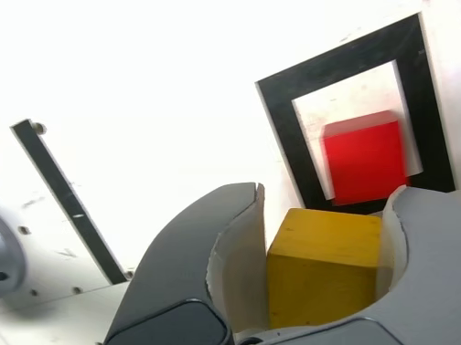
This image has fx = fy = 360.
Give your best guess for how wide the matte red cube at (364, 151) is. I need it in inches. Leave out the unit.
1.5

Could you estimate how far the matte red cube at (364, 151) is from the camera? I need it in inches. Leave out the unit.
7.3

